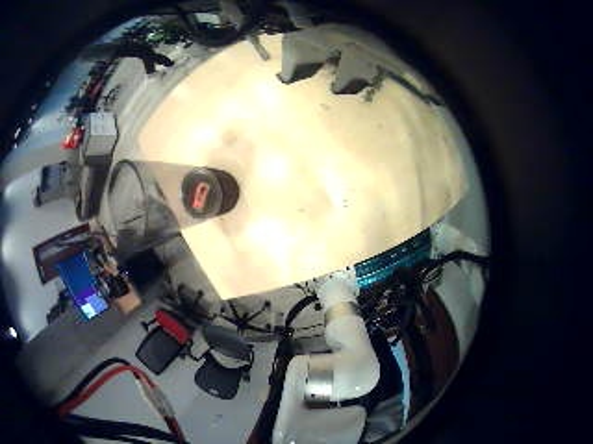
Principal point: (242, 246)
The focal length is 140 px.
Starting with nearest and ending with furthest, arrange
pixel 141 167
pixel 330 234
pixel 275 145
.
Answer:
pixel 141 167 < pixel 275 145 < pixel 330 234

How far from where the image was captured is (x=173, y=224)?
17.7cm

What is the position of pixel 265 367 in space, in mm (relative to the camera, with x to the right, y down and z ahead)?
(257, 1303, 1164)

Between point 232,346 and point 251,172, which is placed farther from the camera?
point 232,346

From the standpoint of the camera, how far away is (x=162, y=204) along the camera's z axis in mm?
141

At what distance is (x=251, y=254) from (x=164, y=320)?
63.60 inches

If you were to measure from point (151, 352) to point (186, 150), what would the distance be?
80.84 inches

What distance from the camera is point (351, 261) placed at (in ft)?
0.970

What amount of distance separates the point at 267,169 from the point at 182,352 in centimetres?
200.3

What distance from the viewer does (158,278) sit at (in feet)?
5.932

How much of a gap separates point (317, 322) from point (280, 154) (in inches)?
68.50

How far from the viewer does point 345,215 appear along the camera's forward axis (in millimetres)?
267

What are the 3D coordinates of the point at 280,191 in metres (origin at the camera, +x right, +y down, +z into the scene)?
(0.091, -0.128, 0.305)

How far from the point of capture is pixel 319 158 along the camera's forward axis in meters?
0.245

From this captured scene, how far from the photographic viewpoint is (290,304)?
1.309m

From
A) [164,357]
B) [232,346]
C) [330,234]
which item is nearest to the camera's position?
[330,234]

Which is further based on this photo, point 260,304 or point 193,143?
point 260,304

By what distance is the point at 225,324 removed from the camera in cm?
172.6

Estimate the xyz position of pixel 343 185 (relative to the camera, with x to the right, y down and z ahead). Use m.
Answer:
(0.225, -0.133, 0.247)

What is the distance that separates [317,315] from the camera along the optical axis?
51.93 inches

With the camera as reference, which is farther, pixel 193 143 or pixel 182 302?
pixel 182 302

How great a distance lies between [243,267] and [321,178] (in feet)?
1.037

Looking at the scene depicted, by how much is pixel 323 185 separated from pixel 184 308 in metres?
2.183
